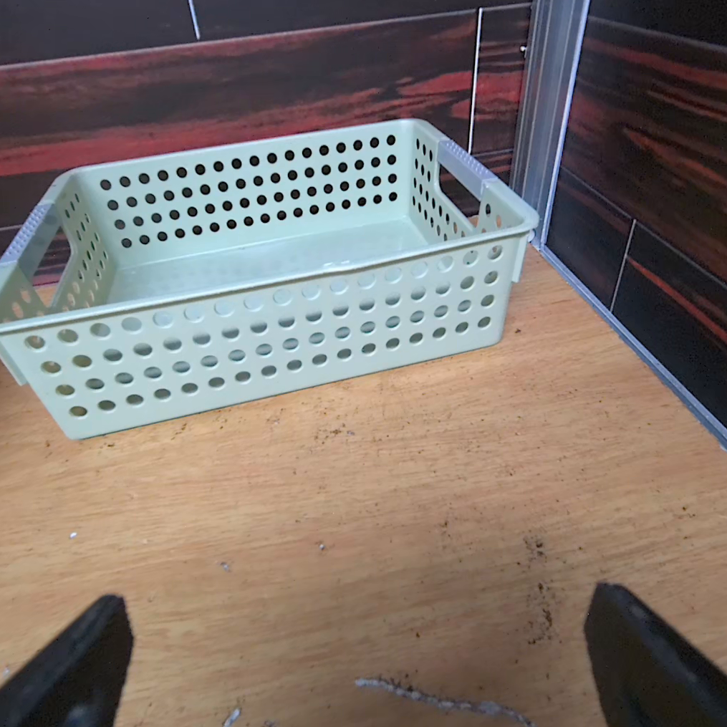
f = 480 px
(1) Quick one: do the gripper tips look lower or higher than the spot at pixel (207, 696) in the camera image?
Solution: In the camera image, the gripper tips appear higher than the spot at pixel (207, 696).
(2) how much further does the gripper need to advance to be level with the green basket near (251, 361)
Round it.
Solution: Still 18 centimetres.
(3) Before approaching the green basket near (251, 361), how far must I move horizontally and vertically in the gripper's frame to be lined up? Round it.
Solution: You'd move 6 centimetres left and 5 centimetres down.
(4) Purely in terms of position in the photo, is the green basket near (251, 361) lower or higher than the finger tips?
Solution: The green basket near (251, 361) is higher in the photo.
